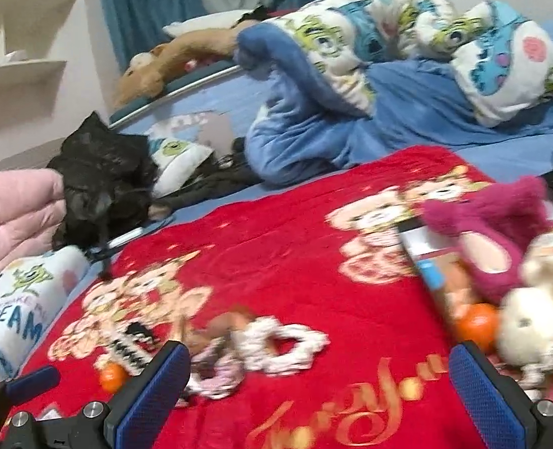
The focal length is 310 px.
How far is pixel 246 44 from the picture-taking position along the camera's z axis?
2.763ft

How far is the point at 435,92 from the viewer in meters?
0.759

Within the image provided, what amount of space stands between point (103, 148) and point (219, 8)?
121.7 centimetres

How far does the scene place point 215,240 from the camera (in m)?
0.650

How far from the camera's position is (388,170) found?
0.669 m

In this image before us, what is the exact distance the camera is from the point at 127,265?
0.689 m

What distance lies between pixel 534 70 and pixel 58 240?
5.150ft

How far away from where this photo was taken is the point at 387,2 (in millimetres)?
841

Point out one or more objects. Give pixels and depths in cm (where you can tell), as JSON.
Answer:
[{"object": "white plush", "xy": [551, 294], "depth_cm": 13.5}, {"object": "magenta plush", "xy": [491, 234], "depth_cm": 21.9}, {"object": "rumpled blue duvet", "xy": [321, 134], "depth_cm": 87.2}, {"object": "printed pillow", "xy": [16, 314]}, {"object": "dark tray", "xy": [415, 239]}]

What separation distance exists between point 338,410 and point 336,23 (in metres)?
0.978

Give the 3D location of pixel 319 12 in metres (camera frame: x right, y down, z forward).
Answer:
(0.109, -0.687, 0.811)

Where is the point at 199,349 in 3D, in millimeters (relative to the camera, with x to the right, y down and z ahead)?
(-84, 128, 296)

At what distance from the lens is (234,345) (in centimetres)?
26.4

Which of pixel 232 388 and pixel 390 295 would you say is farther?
pixel 390 295

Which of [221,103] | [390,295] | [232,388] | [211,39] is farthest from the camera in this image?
[221,103]

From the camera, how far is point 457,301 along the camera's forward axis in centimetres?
20.9

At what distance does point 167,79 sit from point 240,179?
2.281ft

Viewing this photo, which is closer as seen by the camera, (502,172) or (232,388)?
(232,388)
